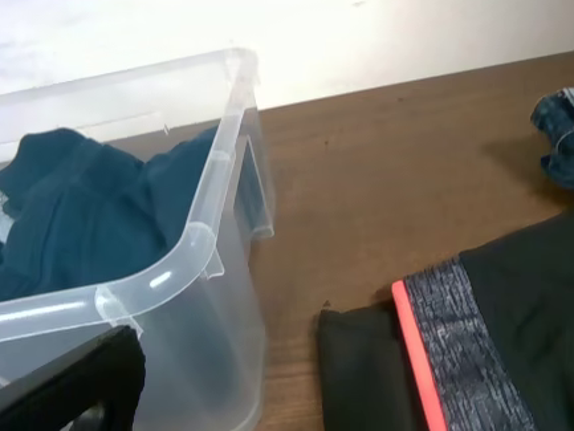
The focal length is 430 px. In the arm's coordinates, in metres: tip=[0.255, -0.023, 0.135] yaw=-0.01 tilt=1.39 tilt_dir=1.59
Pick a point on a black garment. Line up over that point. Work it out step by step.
Black garment: pixel (369, 390)
Going straight down, the gripper lands: below the image
Gap right in the image: about -0.009 m
Gap up in the image: about 0.066 m
Image right, in the arm's axes = (cos(yaw), sin(yaw)) = (cos(-0.01), sin(-0.01)) = (1.000, -0.010)
Image up, in the arm's axes = (-sin(yaw), cos(yaw)) = (0.010, 1.000)
Move = gap right * image right + gap up * image up = -0.009 * (1.000, -0.010) + 0.066 * (0.010, 1.000) = (-0.008, 0.066) m
New position = tip + move = (0.255, -0.023) + (-0.008, 0.066) = (0.247, 0.043) m
Distance to move = sqrt((-0.008)^2 + 0.066^2) = 0.066 m
Lined up to begin with (within 0.02 m)? 0.066 >= 0.02, so no
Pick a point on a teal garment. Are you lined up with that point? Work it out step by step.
Teal garment: pixel (98, 204)
Going straight down, the gripper lands: below the image
Gap right in the image: about -0.186 m
Gap up in the image: about 0.177 m
Image right, in the arm's axes = (cos(yaw), sin(yaw)) = (cos(-0.01), sin(-0.01)) = (1.000, -0.010)
Image up, in the arm's axes = (-sin(yaw), cos(yaw)) = (0.010, 1.000)
Move = gap right * image right + gap up * image up = -0.186 * (1.000, -0.010) + 0.177 * (0.010, 1.000) = (-0.184, 0.179) m
New position = tip + move = (0.255, -0.023) + (-0.184, 0.179) = (0.071, 0.156) m
Distance to move = sqrt((-0.184)^2 + 0.179^2) = 0.257 m
Lined up (within 0.02 m)? 0.257 >= 0.02, so no
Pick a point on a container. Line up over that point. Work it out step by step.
Container: pixel (139, 108)
Going straight down, the gripper lands: below the image
Gap right in the image: about -0.192 m
Gap up in the image: about 0.286 m
Image right, in the arm's axes = (cos(yaw), sin(yaw)) = (cos(-0.01), sin(-0.01)) = (1.000, -0.010)
Image up, in the arm's axes = (-sin(yaw), cos(yaw)) = (0.010, 1.000)
Move = gap right * image right + gap up * image up = -0.192 * (1.000, -0.010) + 0.286 * (0.010, 1.000) = (-0.189, 0.288) m
New position = tip + move = (0.255, -0.023) + (-0.189, 0.288) = (0.066, 0.265) m
Distance to move = sqrt((-0.189)^2 + 0.288^2) = 0.344 m
Lined up to begin with (within 0.02 m)? 0.344 >= 0.02, so no
